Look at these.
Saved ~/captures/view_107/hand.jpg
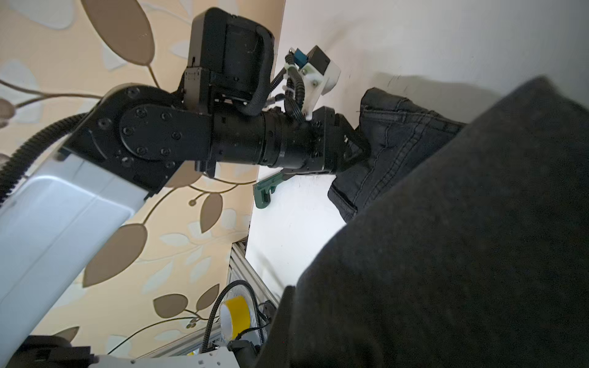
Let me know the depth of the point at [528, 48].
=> The depth is 18.2 centimetres.
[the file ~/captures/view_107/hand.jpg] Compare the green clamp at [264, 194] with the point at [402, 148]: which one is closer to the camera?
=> The point at [402, 148] is closer to the camera.
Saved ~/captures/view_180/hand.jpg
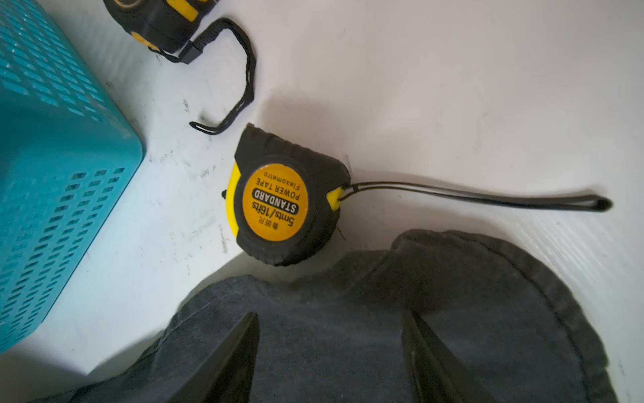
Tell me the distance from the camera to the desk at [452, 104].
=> 12.8 centimetres or so.
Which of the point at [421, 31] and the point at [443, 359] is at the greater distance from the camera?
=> The point at [421, 31], I'd say.
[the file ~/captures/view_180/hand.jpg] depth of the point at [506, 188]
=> The depth is 12.4 centimetres.
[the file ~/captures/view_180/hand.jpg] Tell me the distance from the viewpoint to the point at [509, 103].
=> Somewhere near 12.1 centimetres.
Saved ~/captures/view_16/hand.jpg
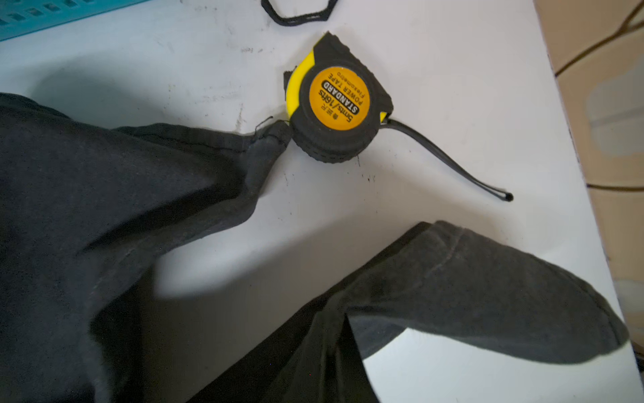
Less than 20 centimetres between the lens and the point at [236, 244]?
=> yes
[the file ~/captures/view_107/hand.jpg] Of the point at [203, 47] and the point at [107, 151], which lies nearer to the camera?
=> Going with the point at [107, 151].
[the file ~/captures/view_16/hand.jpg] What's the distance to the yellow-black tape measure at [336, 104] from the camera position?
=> That's 14.9 centimetres.
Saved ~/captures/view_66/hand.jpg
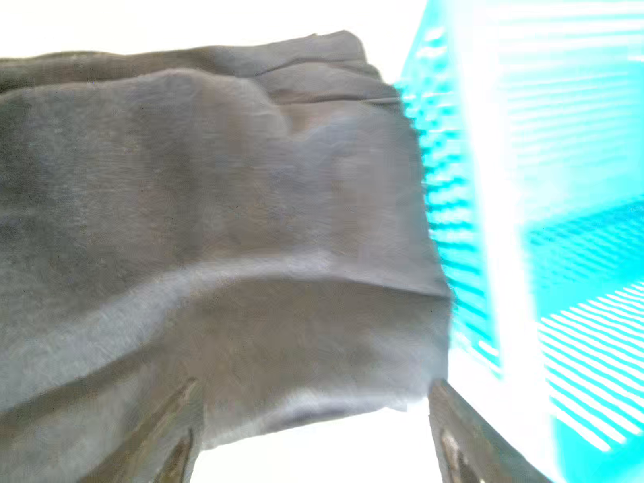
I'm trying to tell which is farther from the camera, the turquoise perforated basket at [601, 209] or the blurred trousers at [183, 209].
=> It would be the turquoise perforated basket.
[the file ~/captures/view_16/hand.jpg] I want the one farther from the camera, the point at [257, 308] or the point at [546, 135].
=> The point at [546, 135] is the farther one.
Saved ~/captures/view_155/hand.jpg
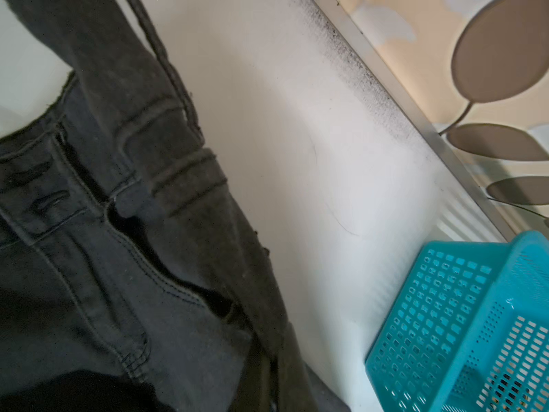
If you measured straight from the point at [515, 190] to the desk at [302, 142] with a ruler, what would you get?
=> Approximately 32.9 centimetres.
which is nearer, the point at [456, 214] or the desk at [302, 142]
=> The desk at [302, 142] is the nearer one.
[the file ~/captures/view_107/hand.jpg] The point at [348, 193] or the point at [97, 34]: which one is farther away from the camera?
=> It would be the point at [97, 34].
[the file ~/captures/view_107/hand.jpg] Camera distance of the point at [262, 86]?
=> It's roughly 19.4 centimetres from the lens.
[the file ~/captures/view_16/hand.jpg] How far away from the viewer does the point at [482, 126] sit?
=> The point at [482, 126] sits about 20.3 centimetres away.
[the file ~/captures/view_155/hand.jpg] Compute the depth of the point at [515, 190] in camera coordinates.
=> Somewhere near 32.6 centimetres.
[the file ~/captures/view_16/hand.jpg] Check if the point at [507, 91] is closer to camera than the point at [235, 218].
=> no
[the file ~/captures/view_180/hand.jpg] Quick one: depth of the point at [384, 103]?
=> Close to 13.7 centimetres.
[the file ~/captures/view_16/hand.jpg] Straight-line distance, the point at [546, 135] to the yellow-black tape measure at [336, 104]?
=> About 21.2 centimetres apart.
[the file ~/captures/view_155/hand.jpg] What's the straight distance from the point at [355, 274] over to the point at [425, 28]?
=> Roughly 25.0 centimetres.
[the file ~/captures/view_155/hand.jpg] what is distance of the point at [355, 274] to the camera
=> The point at [355, 274] sits about 28.6 centimetres away.
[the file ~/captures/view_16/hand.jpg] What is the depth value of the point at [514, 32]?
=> It's roughly 21.5 centimetres from the lens.
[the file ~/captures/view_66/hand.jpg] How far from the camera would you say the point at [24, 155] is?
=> Looks like 11.1 centimetres.
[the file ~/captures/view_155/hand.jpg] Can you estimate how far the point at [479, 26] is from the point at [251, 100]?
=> ~20.0 centimetres
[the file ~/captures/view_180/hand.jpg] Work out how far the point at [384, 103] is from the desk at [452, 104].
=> It's about 3.8 centimetres.
